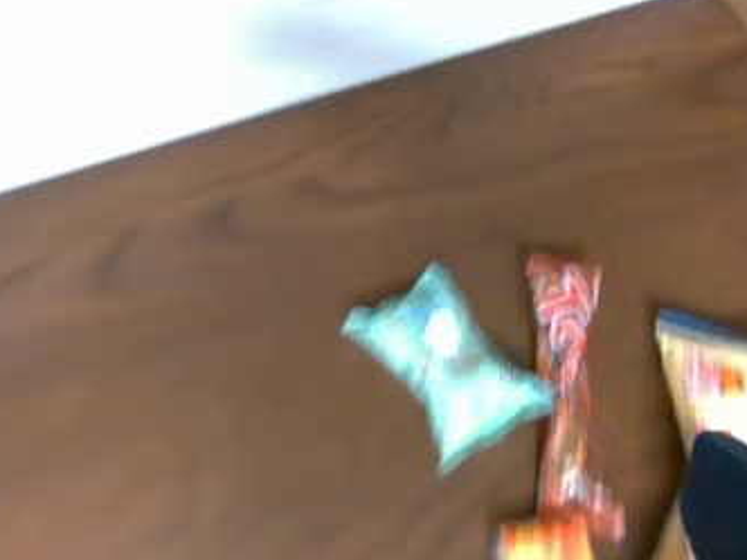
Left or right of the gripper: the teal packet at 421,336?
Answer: Right
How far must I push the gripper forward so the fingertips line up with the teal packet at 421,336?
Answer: 33.1 cm
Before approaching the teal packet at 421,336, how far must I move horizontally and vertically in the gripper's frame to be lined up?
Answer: Right: 8.1 cm; down: 17.9 cm
